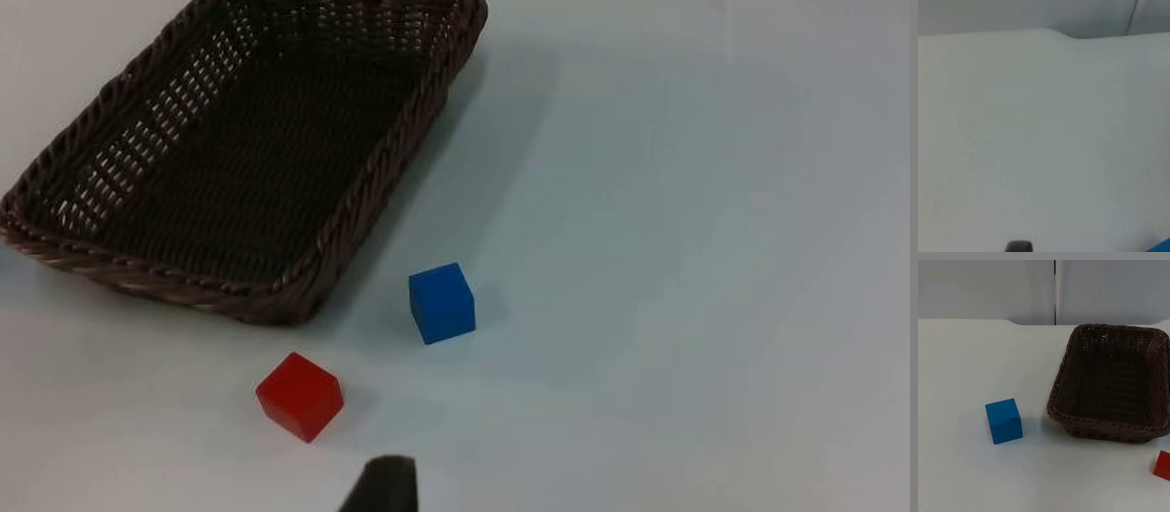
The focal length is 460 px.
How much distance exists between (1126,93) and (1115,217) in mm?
188

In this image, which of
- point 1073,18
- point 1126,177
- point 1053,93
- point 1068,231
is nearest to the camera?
point 1068,231

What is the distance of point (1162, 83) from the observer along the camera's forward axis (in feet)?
2.109

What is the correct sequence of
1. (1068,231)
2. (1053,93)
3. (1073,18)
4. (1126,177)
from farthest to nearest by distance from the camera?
(1073,18) > (1053,93) > (1126,177) > (1068,231)

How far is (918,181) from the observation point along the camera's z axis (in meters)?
0.520

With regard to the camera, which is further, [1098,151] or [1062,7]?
[1062,7]

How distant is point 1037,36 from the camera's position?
2.215 feet

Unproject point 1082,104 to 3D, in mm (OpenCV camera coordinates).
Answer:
(52, -29, 608)

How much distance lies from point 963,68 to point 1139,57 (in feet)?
0.828

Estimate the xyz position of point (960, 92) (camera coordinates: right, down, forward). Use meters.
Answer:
(-0.109, -0.044, 0.602)

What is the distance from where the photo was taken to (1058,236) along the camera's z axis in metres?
0.496

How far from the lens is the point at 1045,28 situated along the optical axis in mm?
686

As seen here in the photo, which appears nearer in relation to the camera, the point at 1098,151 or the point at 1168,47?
the point at 1098,151

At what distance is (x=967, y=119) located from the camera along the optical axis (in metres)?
0.577

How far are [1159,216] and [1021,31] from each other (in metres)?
0.331

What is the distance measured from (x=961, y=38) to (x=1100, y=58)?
0.200 metres

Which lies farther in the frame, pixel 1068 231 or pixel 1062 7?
pixel 1062 7

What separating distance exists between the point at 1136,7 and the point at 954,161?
0.356 meters

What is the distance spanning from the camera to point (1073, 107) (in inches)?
23.79

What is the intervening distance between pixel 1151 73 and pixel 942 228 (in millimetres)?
360

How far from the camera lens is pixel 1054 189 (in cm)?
52.9

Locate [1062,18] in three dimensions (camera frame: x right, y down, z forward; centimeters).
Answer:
(2.6, -15.5, 67.7)

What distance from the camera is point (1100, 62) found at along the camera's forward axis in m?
0.656
